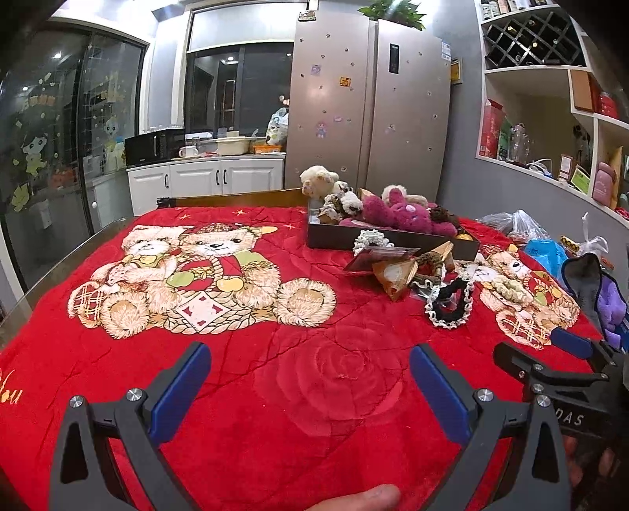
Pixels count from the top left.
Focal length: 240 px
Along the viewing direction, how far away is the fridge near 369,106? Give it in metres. about 1.014 m
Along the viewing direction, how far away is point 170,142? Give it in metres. about 1.454 m
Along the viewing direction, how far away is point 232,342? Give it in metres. about 0.199 m
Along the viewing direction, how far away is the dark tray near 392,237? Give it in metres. about 0.354 m
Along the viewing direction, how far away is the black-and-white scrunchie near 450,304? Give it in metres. about 0.259 m
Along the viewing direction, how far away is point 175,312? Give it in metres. about 0.221 m
